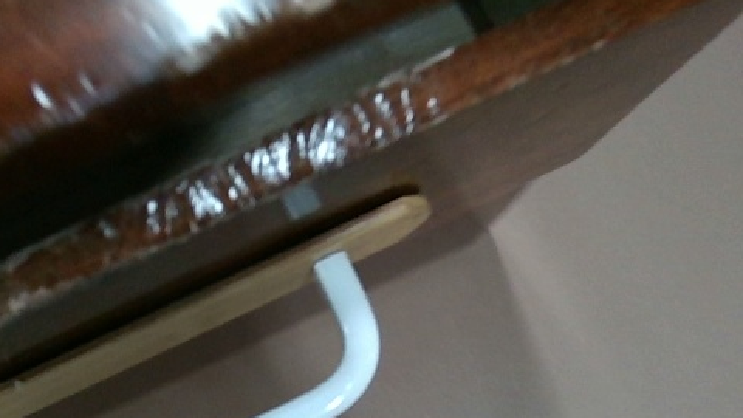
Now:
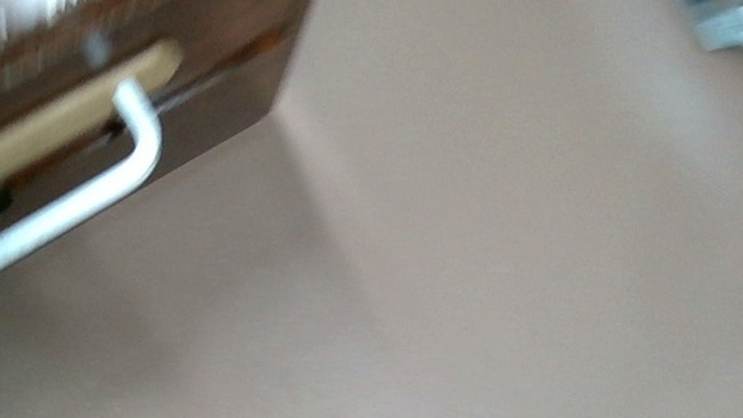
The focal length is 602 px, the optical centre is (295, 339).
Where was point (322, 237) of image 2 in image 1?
[546, 410]
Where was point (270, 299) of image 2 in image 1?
out of view
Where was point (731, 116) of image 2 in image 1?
out of view
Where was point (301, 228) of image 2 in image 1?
[516, 394]
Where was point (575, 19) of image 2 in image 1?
out of view
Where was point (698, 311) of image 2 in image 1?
out of view
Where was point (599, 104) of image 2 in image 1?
out of view
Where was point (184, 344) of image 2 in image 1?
out of view
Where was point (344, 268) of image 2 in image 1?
out of view
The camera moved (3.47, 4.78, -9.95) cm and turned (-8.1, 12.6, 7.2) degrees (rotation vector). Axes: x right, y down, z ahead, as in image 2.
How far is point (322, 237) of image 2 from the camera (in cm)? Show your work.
Match in image 1: (546, 410)
Lens distortion: small
With the camera's turn undone = (546, 410) rotated by (8.1, -12.6, -7.2) degrees = (402, 301)
Shift in x = 402 - 322 = 80 px
Pixels from centre = 402 - 295 = 107 px
Depth = (focal length × move right - pixels from centre × move ahead) / shift = (602 × 3.47 - 107 × (-9.95)) / 80 = (2088.94 - (-1064.65)) / 80 = 3153.59 / 80 = 39.4 cm
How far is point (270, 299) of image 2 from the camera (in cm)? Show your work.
Match in image 1: out of view, so can't triangulate
Estimated depth ≈ 38.3 cm
